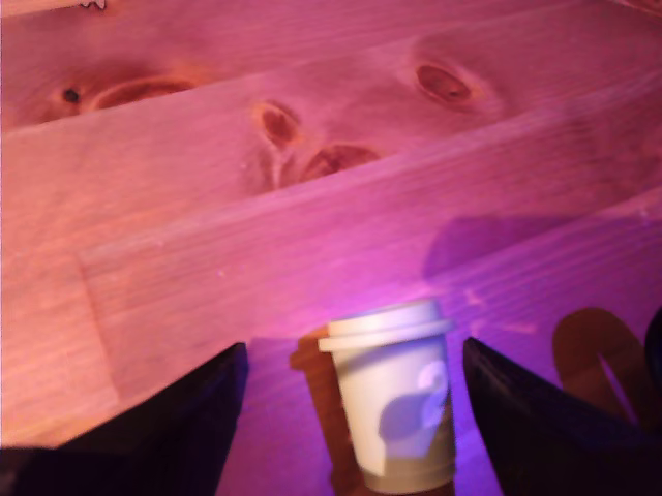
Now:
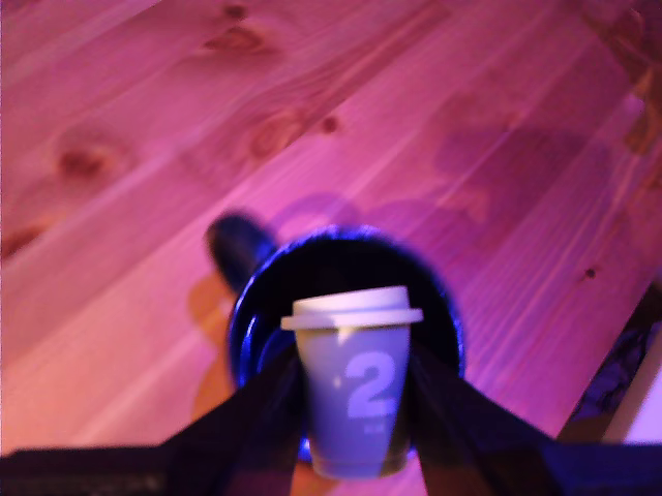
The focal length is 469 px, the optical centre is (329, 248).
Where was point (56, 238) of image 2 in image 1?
[396, 172]
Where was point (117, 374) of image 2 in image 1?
hidden
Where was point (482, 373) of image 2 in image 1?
out of view
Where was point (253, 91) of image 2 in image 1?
out of view
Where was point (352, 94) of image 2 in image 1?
out of view
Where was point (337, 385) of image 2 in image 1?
moved
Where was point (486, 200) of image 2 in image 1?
out of view
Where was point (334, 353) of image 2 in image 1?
moved
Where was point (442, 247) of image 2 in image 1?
out of view
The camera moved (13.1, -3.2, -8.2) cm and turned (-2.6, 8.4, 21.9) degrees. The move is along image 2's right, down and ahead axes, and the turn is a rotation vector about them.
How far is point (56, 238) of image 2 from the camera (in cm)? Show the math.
In image 1: (396, 172)
Lens distortion: small
With the camera's turn undone = (396, 172) rotated by (2.6, -8.4, -21.9) degrees = (291, 144)
Disparity in x = 291 - 56 = 235 px
Pixels from centre = 291 - 329 = -38 px
Depth = (focal length · move right - pixels from centre · move ahead) / disparity = (469 · 13.1 - (-38) · (-8.2)) / 235 = (6143.9 - 311.6) / 235 = 5832.3 / 235 = 24.8 cm
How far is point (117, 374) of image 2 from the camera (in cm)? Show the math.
In image 1: hidden, so can't triangulate
Depth ≈ 23.1 cm
